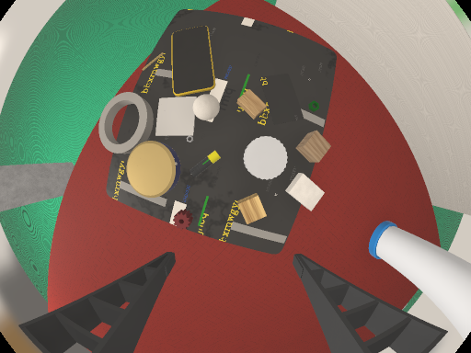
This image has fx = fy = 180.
Q1. Estimate depth: the gear.
A1. The gear sits about 252 millimetres away.

Q2. What's the fingertip-to-target distance if the target is the cap?
A2. 169 millimetres in a straight line.

Q3. To get my fingers lined up with the block located at (251, 208), which way and how far do I move sideways?
A3. Probably 24 millimetres to the right.

Q4. How much must you move, and which ways, to put your fingers on the can?
A4. 118 millimetres to the left, 44 millimetres up and 145 millimetres forward, relative to the hand.

Q5. The gripper tips — how far from the ball?
A5. Looks like 198 millimetres.

Q6. From the wrist cam's point of view, where is the cube located at (314, 146) relative to the gripper's aim, horizontally and vertically?
A6. Move 115 millimetres to the right and 75 millimetres up to align with the cube located at (314, 146).

Q7. please estimate depth for the cube located at (314, 146)
A7. Roughly 236 millimetres.

